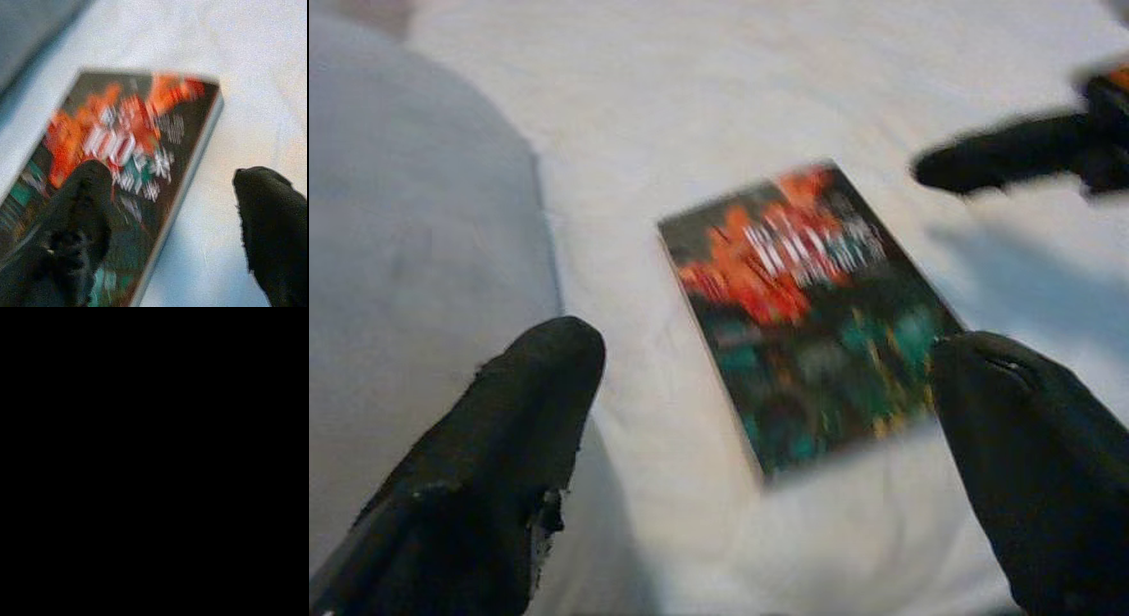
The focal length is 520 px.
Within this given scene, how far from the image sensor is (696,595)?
255 mm

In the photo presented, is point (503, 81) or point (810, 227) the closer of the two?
point (810, 227)

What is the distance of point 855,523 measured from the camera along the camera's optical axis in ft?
0.90

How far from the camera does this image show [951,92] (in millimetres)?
462

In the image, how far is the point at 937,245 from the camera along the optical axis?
0.36 meters

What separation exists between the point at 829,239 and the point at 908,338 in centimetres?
8.7

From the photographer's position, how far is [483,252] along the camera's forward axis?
25.0 cm

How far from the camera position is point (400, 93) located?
11.95 inches

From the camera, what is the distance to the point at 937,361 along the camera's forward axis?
99 millimetres

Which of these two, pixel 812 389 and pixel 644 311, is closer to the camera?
pixel 812 389

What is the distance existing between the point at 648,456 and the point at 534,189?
10.20 inches

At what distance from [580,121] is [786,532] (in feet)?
1.33

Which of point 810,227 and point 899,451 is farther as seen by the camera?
point 810,227

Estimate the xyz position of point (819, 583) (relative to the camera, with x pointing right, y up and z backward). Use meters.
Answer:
(0.050, -0.136, -0.264)

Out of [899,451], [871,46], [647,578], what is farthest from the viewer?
[871,46]

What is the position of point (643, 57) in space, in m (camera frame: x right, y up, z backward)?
(-0.083, 0.274, -0.558)

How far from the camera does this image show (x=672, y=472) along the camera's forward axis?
0.928 feet

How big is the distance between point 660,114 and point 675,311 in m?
0.23

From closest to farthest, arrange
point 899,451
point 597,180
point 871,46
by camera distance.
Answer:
point 899,451, point 597,180, point 871,46

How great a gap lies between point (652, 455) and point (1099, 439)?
0.25 metres

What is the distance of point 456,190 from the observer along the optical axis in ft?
0.89

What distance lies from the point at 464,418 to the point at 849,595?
0.26m

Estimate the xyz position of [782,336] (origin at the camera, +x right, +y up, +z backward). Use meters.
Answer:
(0.037, -0.014, -0.317)
